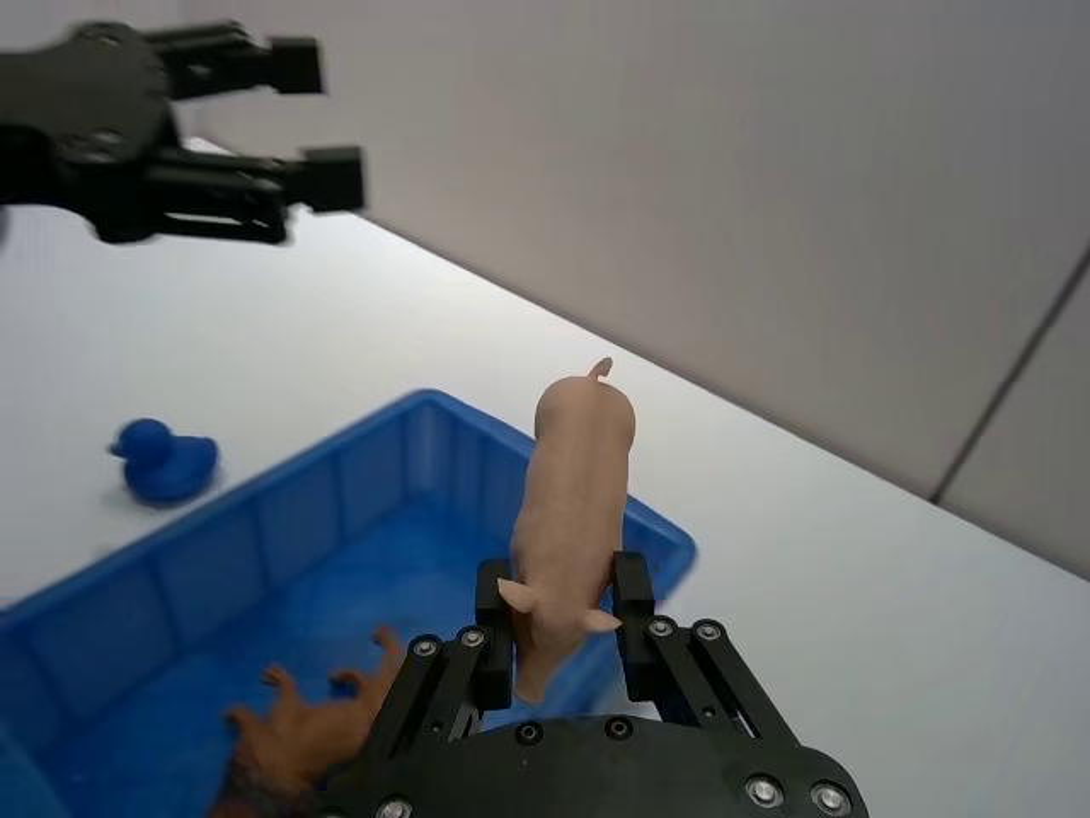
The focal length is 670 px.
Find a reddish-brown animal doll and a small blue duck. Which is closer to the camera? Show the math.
Reddish-brown animal doll: pixel (315, 725), depth ~ 25.1 cm
Small blue duck: pixel (164, 462), depth ~ 37.5 cm
Compare the depths: 25.1 < 37.5
Answer: reddish-brown animal doll
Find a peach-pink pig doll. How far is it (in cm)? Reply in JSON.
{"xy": [574, 495], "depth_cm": 17.3}
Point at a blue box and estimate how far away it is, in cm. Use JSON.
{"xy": [411, 411], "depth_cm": 36.6}
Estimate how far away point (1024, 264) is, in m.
0.39
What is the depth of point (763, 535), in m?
0.43
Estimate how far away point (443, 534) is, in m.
0.38
